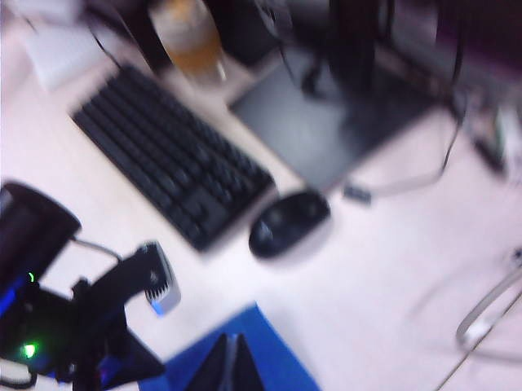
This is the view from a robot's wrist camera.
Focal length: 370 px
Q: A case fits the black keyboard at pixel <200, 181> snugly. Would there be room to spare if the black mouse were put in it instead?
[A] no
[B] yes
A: [B] yes
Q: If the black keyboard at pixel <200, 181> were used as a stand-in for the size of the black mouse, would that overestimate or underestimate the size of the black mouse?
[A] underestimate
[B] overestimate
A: [B] overestimate
